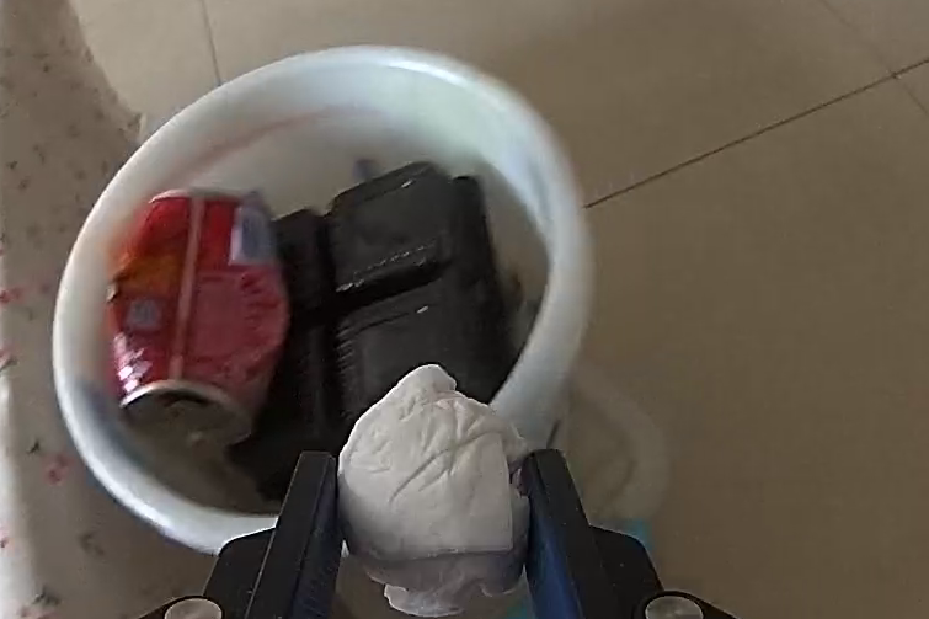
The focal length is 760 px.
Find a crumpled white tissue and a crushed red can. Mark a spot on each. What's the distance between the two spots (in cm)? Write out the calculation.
Crumpled white tissue: at (436, 481), depth ≈ 10.9 cm
Crushed red can: at (196, 315), depth ≈ 25.3 cm
Offset in the image plane ≈ 8.4 cm
Depth offset = 25.3 − 10.9 = 14.4 cm
Straight-line distance = √(offset in the image plane² + depth offset²) = √(8.4² + 14.4²) = 16.7 cm
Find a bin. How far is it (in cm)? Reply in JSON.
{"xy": [559, 180], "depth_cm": 23.4}
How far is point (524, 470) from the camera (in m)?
0.113
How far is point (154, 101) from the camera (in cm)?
78.1
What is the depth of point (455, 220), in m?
0.279
